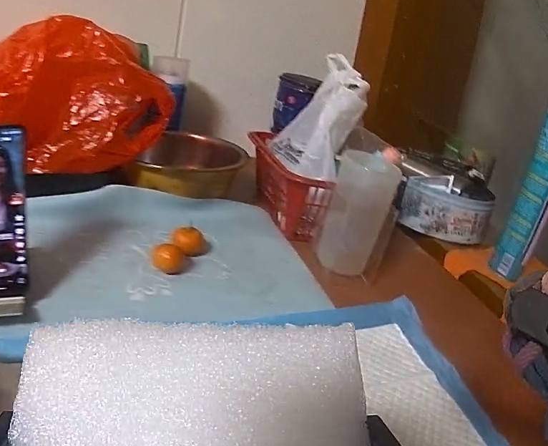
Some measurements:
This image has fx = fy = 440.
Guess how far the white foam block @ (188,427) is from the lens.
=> 9.0 centimeters
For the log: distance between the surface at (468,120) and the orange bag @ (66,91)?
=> 91.1 centimeters
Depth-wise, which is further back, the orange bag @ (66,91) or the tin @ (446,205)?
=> The tin
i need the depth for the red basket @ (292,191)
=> 57.3 centimeters
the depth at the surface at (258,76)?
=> 85.8 centimeters
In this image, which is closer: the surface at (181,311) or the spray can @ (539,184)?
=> The surface at (181,311)
